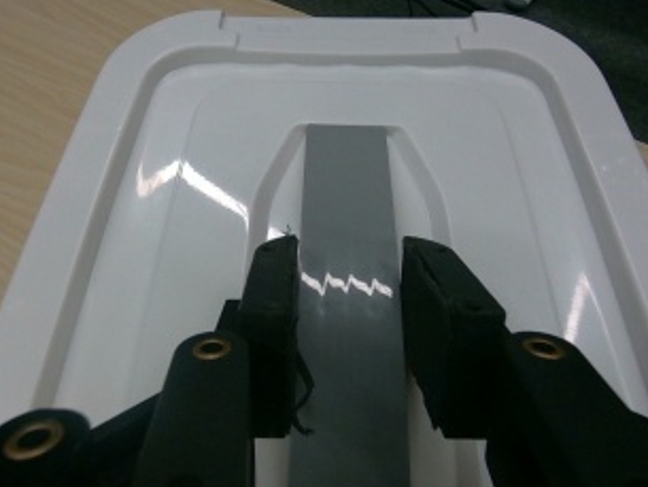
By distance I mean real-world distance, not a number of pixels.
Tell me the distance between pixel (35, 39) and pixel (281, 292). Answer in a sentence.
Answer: distance from pixel (35, 39) to pixel (281, 292) is roughly 0.399 metres
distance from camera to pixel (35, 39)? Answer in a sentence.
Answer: Looking through the camera, pixel (35, 39) is about 0.361 metres away.
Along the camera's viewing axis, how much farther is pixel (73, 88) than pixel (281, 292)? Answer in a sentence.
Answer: From the viewpoint, pixel (73, 88) is farther than pixel (281, 292) by approximately 0.254 metres.
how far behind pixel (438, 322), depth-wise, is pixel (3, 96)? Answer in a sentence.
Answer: Pixel (3, 96) is more remote from the camera than pixel (438, 322) by 0.250 metres.
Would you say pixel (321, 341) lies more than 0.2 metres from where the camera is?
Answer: no
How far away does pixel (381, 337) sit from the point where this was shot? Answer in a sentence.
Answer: From the viewpoint of this photo, pixel (381, 337) is 0.093 metres away.
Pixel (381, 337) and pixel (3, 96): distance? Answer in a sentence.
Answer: Measured in 3D, the distance from pixel (381, 337) to pixel (3, 96) is 0.363 metres.
